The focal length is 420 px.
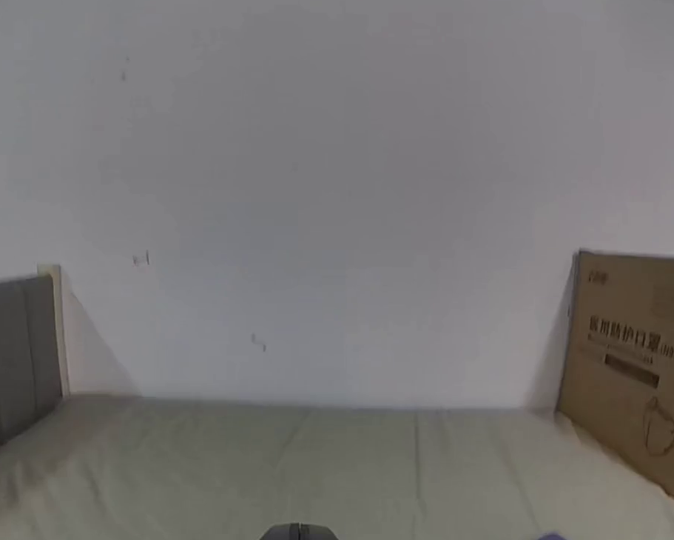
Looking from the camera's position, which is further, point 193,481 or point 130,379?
point 130,379

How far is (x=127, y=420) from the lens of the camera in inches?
34.81

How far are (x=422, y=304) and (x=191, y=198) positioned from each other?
0.683m

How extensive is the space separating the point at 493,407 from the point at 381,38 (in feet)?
3.651

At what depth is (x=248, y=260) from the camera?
3.581 feet

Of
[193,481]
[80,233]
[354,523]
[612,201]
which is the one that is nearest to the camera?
[354,523]

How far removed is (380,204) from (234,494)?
0.793 m

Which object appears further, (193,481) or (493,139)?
(493,139)

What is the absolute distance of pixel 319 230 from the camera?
3.616 ft

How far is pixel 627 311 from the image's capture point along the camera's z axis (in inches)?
36.06

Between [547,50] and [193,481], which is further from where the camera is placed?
[547,50]

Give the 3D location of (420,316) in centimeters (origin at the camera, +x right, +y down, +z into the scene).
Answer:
(22.9, 12.3, 113.1)

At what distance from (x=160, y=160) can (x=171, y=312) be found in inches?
16.54

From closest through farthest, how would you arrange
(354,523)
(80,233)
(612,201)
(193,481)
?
1. (354,523)
2. (193,481)
3. (80,233)
4. (612,201)

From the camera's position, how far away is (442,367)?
114.2cm

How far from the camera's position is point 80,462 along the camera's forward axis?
2.129 ft

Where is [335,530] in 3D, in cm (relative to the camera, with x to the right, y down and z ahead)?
(0.4, 38.7, 54.7)

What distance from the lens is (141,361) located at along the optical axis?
3.525ft

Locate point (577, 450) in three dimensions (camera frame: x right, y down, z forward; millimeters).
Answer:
(602, 411, 858)

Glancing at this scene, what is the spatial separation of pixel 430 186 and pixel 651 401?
77.7 cm

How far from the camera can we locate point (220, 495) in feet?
2.001

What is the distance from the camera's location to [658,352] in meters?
0.784

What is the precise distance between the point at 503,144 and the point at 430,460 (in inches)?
34.38
